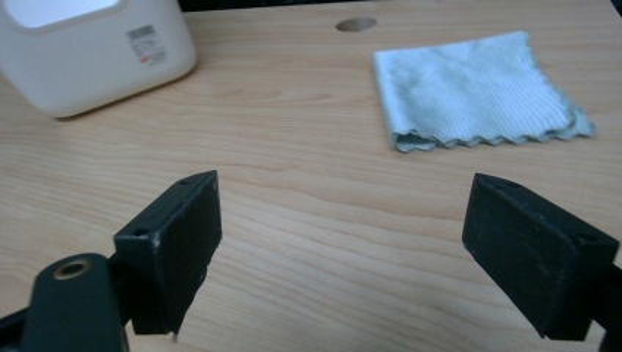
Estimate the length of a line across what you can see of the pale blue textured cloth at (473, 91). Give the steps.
Real size ≈ 11.6 cm
Opposite edges: (382, 99), (550, 85)
Size in the image = √((550 - 382)² + (99 - 85)²) = 169 px
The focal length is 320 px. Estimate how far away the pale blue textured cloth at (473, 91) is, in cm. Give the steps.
Depth = focal length × real size / size in the image = 320 × 11.6 / 169 = 22.0 cm
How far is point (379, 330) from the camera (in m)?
0.13
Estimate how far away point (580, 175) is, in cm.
17.0
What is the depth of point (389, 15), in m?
0.39
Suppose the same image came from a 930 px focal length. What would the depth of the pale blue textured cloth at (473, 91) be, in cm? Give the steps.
Depth = focal length × real size / size in the image = 930 × 11.6 / 169 = 63.8 cm
